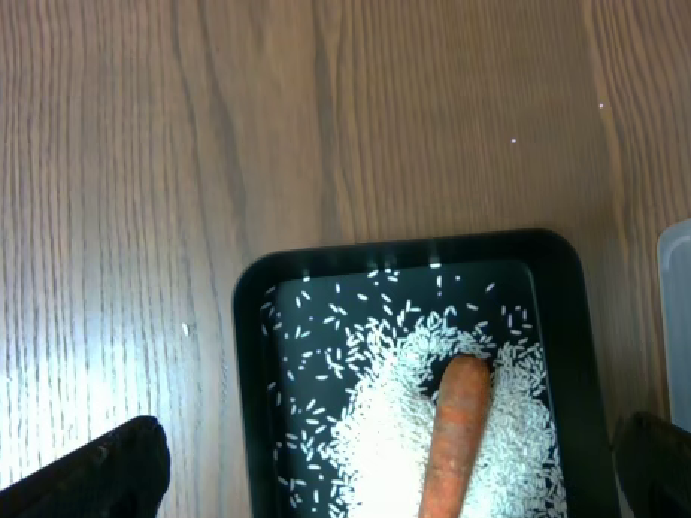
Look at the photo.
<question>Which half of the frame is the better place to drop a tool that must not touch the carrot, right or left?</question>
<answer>left</answer>
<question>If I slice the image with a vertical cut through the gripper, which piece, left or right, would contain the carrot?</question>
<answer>right</answer>
